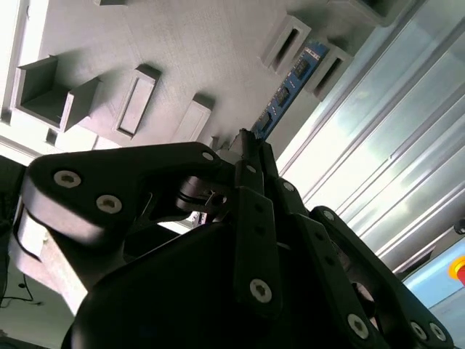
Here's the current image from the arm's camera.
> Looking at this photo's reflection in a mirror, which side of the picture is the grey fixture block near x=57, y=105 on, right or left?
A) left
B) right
B) right
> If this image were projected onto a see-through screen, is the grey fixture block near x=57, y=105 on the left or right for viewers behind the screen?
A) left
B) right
B) right
